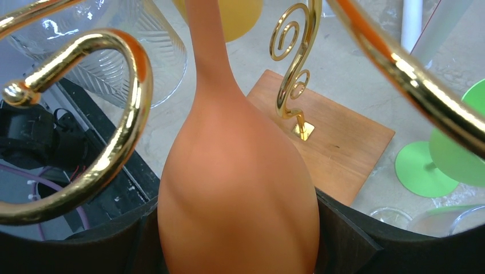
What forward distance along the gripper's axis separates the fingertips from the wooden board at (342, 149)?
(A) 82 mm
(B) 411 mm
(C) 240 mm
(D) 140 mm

(D)

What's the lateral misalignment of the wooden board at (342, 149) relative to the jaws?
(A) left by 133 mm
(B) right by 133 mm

(B)

